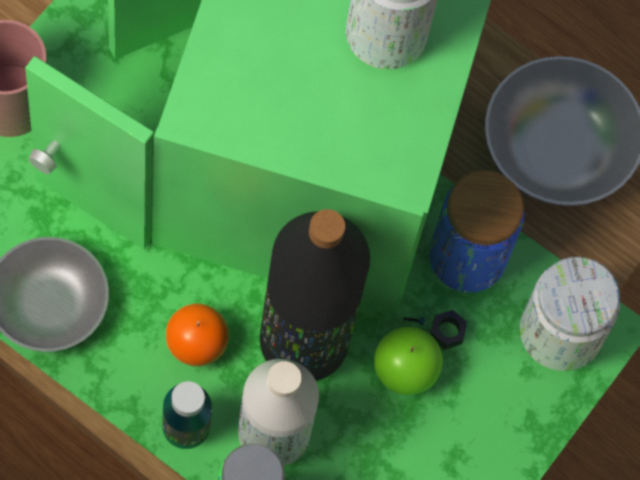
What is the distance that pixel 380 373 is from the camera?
93.53 inches

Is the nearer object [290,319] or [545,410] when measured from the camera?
[290,319]

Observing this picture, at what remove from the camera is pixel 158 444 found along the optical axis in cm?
237.4

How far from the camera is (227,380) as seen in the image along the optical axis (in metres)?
2.40

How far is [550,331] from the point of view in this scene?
2342 mm

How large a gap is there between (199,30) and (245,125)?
0.10 metres

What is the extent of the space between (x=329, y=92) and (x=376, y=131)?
2.19 inches

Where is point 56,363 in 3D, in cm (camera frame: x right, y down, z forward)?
(-25.4, 11.9, 239.5)

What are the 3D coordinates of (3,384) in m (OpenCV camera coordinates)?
(-0.388, 0.177, 3.042)

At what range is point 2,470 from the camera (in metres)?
3.00

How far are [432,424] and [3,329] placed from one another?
42.3cm

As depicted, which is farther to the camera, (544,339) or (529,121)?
(529,121)

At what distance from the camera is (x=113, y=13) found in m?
2.41

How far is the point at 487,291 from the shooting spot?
96.57 inches

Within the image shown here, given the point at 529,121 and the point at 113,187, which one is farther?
the point at 529,121

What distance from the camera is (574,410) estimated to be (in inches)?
95.10

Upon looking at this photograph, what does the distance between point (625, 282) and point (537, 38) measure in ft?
2.77

